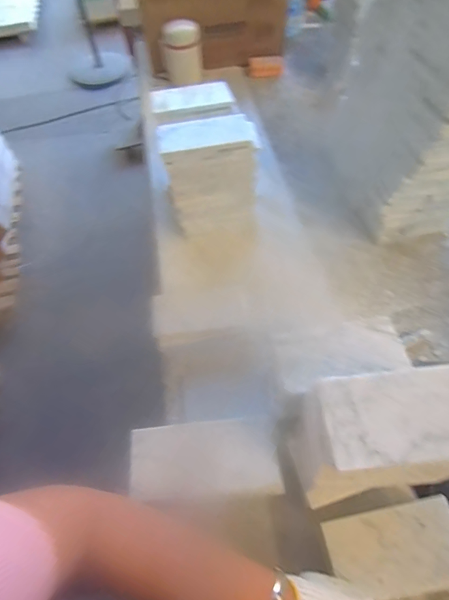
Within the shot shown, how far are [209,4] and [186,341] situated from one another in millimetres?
895

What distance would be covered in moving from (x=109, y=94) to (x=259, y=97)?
5.960 feet

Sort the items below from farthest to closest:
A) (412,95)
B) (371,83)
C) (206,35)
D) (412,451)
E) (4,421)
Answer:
(4,421)
(206,35)
(371,83)
(412,95)
(412,451)

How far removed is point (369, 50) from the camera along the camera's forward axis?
69.8 cm

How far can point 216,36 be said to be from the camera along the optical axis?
3.389 feet

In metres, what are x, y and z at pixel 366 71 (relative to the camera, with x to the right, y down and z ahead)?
(0.270, -0.434, 0.722)

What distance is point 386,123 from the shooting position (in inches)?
26.82

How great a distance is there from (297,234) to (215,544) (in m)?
0.552

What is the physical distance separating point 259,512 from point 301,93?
3.515 ft

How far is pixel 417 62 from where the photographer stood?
1.906 ft

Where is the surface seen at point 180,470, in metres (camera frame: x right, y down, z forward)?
(-0.050, 0.193, 0.432)

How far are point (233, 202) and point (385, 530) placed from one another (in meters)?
0.562

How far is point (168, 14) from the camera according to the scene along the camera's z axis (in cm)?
97.7

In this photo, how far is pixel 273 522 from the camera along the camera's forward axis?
1.406ft

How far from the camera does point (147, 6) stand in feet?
3.144

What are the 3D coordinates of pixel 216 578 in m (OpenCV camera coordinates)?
(-0.008, 0.293, 0.400)

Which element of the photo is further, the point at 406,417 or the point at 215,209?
the point at 215,209

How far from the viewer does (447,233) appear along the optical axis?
2.573 feet

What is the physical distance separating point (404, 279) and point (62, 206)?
71.11 inches

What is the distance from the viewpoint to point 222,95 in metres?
0.744

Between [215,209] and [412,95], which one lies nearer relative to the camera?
[412,95]

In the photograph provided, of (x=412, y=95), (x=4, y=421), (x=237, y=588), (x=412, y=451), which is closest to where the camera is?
(x=412, y=451)

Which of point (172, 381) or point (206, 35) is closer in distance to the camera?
point (172, 381)
